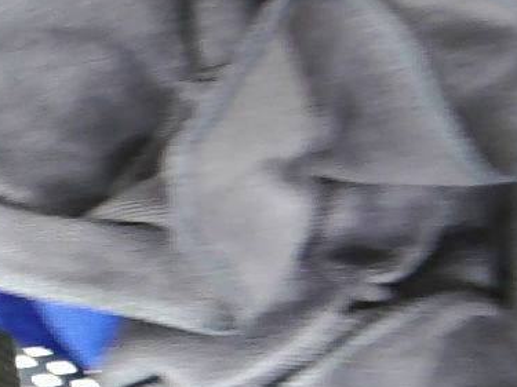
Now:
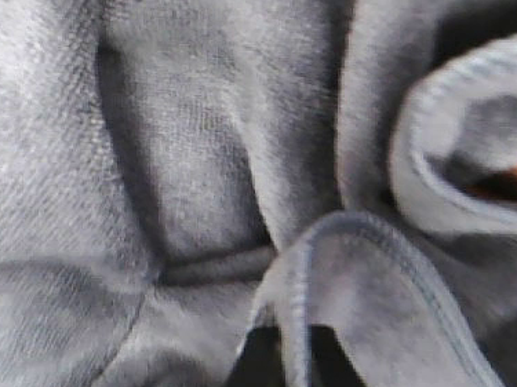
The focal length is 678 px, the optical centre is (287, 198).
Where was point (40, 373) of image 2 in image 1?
[96, 139]
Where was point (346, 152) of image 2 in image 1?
out of view
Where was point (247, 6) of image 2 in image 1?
out of view
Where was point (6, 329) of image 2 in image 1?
[71, 95]
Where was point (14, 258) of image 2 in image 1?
[84, 25]
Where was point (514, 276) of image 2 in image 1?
[481, 58]
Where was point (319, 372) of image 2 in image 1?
on the gripper
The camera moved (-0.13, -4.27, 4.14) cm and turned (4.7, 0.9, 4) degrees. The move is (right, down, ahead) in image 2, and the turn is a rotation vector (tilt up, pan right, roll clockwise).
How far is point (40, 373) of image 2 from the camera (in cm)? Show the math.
In image 1: (96, 139)
Lens distortion: small
Corrected for the turn = (96, 139) rotated by (-4.7, -0.9, -4) degrees = (83, 208)
Parallax in y = 208 - 373 = -165 px
Pixels from centre = 208 - 198 = 10 px
Depth = (focal length * move down - pixels from centre * move ahead) / parallax = (678 * (-4.27) - 10 * 4.14) / (-165) = (-2895.06 - 41.4) / (-165) = -2936.46 / (-165) = 17.8 cm
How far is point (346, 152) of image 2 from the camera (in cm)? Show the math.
In image 1: out of view, so can't triangulate
Depth by eye: about 13.2 cm
